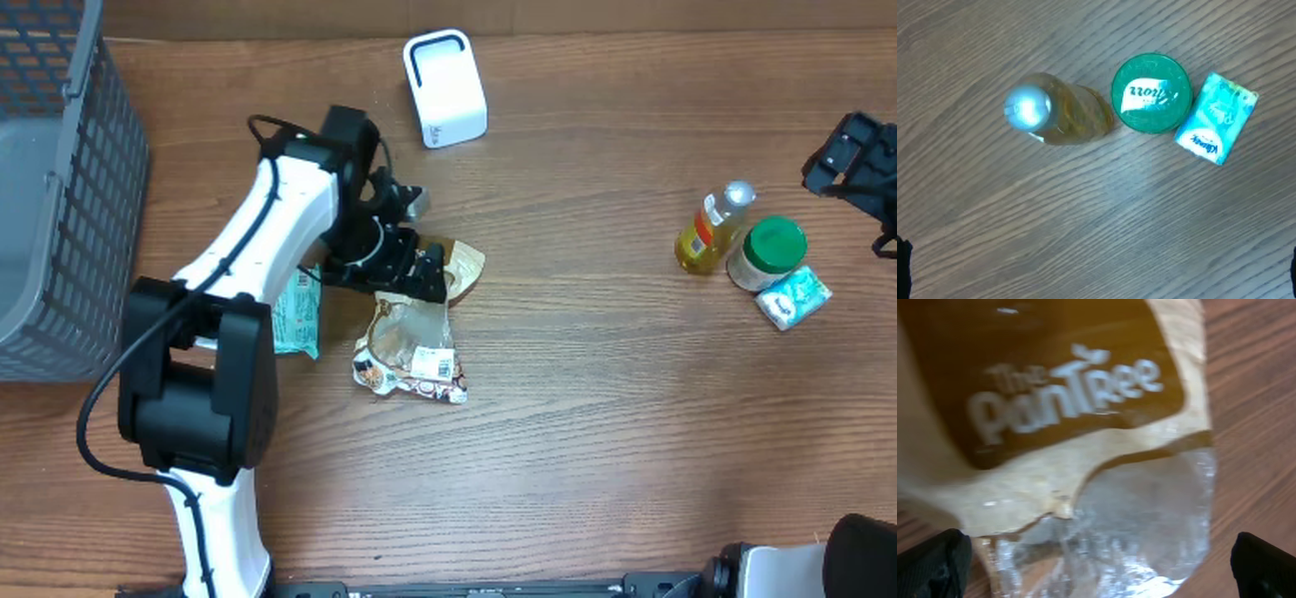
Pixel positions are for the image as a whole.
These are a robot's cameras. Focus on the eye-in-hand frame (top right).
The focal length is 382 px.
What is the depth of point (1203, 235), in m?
0.375
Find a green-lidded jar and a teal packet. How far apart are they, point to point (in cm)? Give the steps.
Green-lidded jar: pixel (1150, 94), depth ~ 29.7 cm
Teal packet: pixel (1219, 119), depth ~ 34.6 cm
Gap in the image plane ~ 7.0 cm
Depth gap = 34.6 - 29.7 = 4.9 cm
Straight-line distance = sqrt(gap in the image plane**2 + depth gap**2) = sqrt(7.0**2 + 4.9**2) = 8.5 cm
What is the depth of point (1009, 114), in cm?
24.1
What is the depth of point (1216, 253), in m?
0.373
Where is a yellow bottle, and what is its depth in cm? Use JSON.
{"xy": [1056, 110], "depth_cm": 24.0}
